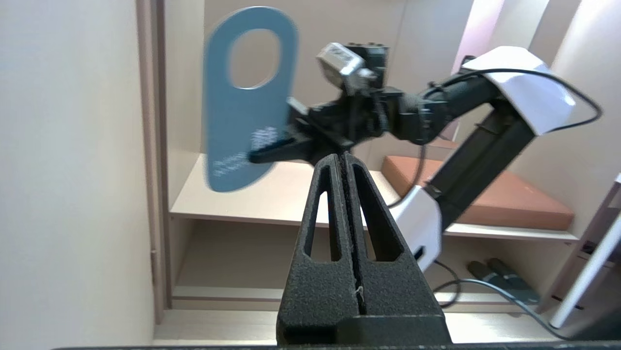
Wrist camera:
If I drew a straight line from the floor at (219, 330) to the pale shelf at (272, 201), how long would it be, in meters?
0.458
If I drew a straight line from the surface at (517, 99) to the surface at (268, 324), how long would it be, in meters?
0.975
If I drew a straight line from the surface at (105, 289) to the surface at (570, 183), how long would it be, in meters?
1.479
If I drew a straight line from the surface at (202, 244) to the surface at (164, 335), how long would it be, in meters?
0.380
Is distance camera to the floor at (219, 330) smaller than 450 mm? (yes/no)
No
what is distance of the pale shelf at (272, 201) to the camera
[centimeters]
107.4
